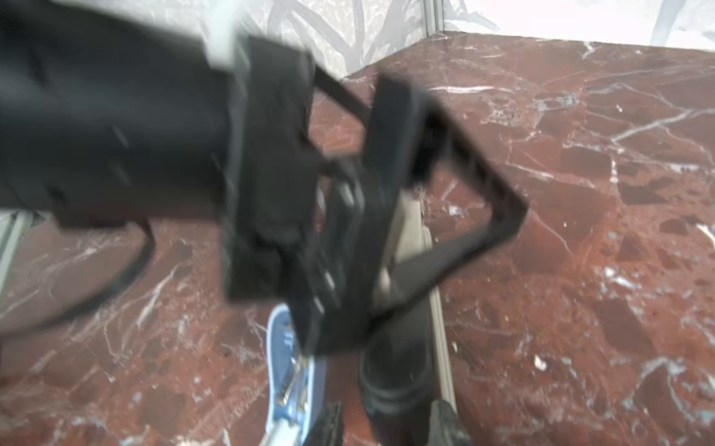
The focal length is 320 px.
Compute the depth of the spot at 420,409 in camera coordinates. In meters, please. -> 0.104 meters
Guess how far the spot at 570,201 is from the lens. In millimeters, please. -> 226 millimeters
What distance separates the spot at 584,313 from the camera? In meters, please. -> 0.166 meters
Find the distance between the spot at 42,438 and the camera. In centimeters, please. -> 20.4 centimeters
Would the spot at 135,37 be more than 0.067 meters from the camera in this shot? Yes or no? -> yes
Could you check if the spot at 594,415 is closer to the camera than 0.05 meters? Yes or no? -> no
